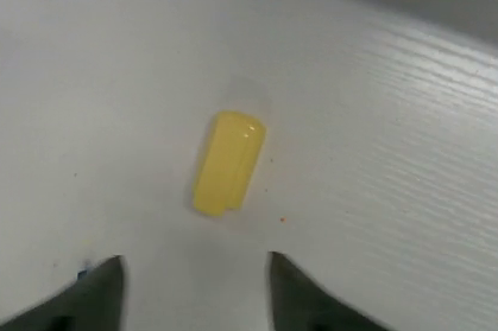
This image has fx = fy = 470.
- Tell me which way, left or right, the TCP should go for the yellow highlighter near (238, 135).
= right
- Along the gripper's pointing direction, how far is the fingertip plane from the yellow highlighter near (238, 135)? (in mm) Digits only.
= 68
